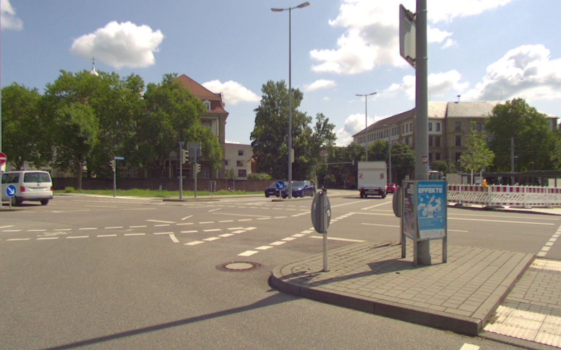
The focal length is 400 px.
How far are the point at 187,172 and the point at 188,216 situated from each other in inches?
2455

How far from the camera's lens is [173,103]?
61.8m

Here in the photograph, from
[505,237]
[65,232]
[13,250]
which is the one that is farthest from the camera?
[65,232]

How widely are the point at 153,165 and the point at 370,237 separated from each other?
60202 mm

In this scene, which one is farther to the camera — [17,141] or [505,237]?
[17,141]

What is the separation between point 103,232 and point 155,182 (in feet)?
183

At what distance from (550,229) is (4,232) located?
51.6 feet

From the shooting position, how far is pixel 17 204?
21.7m

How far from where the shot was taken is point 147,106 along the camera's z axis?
64121mm

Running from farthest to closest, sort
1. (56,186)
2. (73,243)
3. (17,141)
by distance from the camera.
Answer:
1. (17,141)
2. (56,186)
3. (73,243)

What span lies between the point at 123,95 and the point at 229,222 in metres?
53.5

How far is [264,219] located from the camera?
49.0ft

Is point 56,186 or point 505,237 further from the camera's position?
point 56,186

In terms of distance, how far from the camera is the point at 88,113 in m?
49.6

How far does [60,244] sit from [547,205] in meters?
22.2

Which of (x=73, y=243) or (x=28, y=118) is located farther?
(x=28, y=118)

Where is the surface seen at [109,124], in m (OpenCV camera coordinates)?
(-25.86, -7.42, 59.76)

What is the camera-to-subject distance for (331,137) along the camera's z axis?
8038 cm

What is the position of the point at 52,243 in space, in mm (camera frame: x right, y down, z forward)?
(-5438, 1580, 9354)

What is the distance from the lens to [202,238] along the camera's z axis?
404 inches

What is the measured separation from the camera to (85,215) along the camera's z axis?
17.3 meters

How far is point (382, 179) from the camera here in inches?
1267

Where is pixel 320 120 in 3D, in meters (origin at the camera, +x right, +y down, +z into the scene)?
(7.89, -10.62, 80.42)
